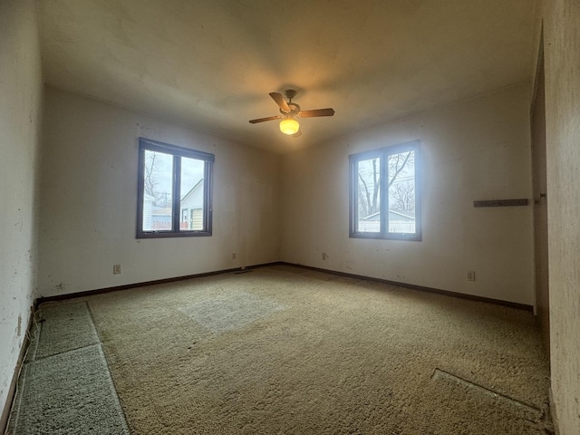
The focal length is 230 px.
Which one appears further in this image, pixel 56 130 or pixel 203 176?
pixel 203 176

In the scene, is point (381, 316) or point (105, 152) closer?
point (381, 316)

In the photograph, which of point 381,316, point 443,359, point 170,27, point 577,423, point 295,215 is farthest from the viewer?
point 295,215

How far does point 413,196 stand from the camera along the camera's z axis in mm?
3420

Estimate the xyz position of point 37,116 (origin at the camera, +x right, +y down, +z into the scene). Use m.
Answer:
(-2.45, -0.98, 2.24)

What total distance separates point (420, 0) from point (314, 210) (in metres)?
3.42

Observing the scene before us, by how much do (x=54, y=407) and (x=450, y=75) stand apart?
4.10 meters

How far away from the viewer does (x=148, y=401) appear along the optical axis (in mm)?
1231

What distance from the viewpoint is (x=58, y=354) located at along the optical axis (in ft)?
5.43

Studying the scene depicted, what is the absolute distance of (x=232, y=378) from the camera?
1.42 m

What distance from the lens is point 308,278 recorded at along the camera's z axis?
13.2 ft

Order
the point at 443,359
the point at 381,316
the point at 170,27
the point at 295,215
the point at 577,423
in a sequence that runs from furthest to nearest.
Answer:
the point at 295,215, the point at 381,316, the point at 170,27, the point at 443,359, the point at 577,423

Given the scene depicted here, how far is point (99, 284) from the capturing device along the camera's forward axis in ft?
10.00

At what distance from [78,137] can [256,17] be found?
275 cm

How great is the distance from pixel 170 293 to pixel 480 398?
10.6ft

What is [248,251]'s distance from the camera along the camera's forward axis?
15.9ft

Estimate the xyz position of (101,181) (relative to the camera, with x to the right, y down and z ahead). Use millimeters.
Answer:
(-2535, -483, 3113)

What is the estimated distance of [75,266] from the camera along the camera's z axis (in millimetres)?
2896

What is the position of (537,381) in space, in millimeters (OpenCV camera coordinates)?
(1481, 977, 1380)

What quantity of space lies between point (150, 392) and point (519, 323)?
3068 millimetres

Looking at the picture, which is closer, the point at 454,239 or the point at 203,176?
the point at 454,239

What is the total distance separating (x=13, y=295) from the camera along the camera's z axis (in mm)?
1394

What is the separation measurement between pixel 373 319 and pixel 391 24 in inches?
102
